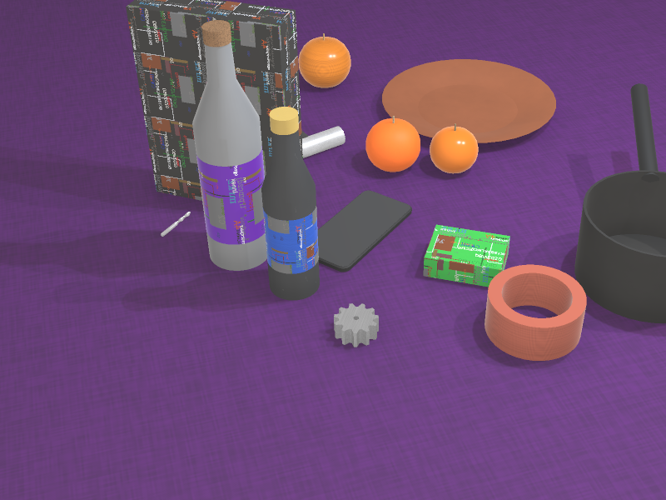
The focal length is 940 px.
From where this photo was taken, how far away is the bottle @ x=229, y=159? Give it in inches. Leave out the unit. -> 41.4
Can you tell how far the gear @ x=355, y=325 is from the camera? Give it in inches. Leave out the unit. -> 40.7
Estimate depth: the spot at pixel x=167, y=169. Give it in inches. Leave out the unit. -> 49.5
need distance the box @ x=465, y=255 to the spot at pixel x=282, y=23
Give it in inches. Leave out the unit. -> 13.5
The spot at pixel x=282, y=23 or the spot at pixel x=7, y=60: which one is farther away from the camera? -> spot at pixel x=7, y=60
Depth estimate for the spot at pixel x=261, y=105, please. Give it in inches. Leave out the unit. -> 44.9
